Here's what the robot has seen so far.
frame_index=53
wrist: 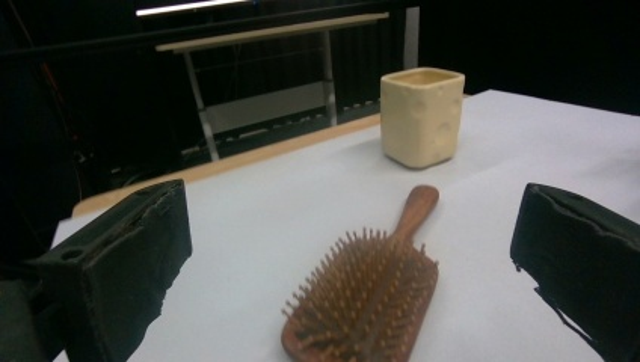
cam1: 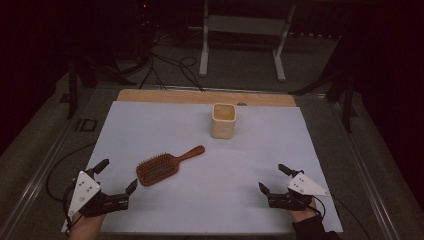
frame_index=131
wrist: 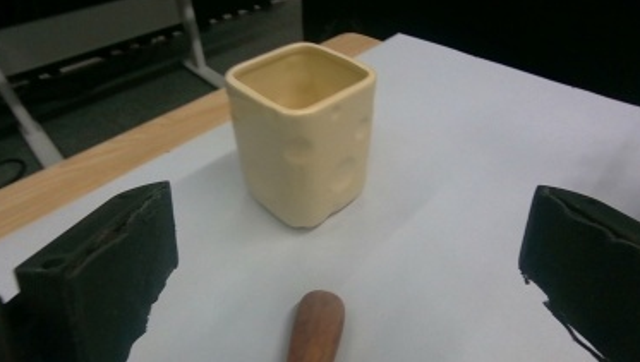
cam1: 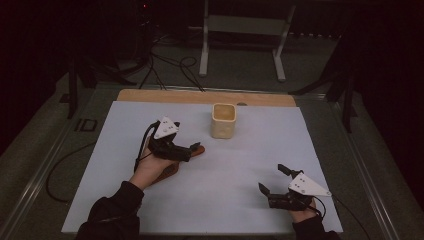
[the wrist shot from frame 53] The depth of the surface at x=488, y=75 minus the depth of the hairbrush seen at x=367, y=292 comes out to 78.3 centimetres.
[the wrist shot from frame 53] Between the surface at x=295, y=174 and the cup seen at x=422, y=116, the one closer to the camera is the cup seen at x=422, y=116.
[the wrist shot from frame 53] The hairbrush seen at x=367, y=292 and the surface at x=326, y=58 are 181.0 centimetres apart.
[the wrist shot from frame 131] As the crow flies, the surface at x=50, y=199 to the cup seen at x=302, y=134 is 27.4 centimetres.
